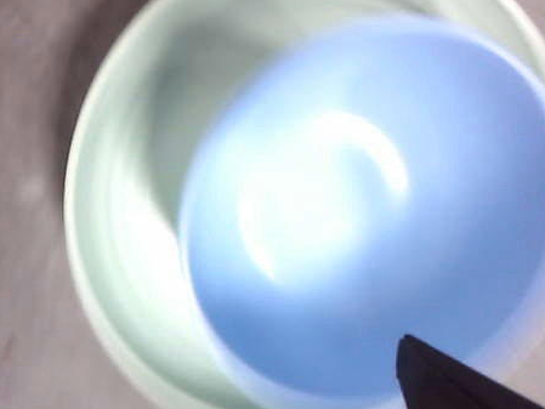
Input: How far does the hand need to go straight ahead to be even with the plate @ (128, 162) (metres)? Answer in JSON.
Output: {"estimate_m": 0.101}
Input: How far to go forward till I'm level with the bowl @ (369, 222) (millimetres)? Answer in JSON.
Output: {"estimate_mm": 113}
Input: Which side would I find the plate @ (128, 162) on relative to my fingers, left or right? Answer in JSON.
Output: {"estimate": "left"}
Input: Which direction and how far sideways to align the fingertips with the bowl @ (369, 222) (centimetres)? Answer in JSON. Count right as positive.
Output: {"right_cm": 7.2}
